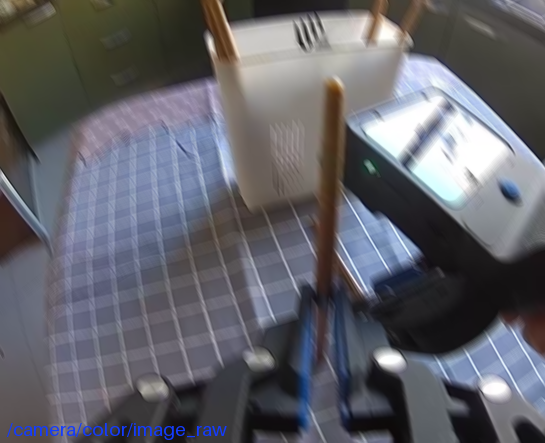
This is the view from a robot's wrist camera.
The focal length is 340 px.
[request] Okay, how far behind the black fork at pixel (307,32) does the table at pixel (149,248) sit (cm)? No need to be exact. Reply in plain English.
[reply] Depth difference is 6 cm.
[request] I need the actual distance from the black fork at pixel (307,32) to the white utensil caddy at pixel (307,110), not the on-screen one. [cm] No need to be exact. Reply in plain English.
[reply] Approximately 7 cm.
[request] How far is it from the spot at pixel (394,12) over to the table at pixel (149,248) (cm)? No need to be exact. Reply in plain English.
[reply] It's about 98 cm.
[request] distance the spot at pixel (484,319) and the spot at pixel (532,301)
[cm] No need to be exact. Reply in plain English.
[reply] I'd say 2 cm.
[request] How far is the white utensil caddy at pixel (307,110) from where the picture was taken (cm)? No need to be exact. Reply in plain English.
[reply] Depth: 24 cm.
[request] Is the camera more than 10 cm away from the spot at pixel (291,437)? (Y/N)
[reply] Y
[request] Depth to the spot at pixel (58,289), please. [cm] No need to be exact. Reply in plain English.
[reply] That's 28 cm.
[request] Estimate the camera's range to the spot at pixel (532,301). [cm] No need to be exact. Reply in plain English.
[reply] I'd say 8 cm.
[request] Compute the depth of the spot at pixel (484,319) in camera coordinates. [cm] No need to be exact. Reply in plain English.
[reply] It's roughly 10 cm from the lens.
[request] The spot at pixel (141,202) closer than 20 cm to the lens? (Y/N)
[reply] N
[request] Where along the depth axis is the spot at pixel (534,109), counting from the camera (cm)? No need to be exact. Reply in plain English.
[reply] Looks like 64 cm.
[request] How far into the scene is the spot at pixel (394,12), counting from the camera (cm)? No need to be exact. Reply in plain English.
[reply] It's roughly 85 cm from the lens.
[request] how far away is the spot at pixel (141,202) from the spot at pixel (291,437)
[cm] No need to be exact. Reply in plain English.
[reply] My estimate is 26 cm.
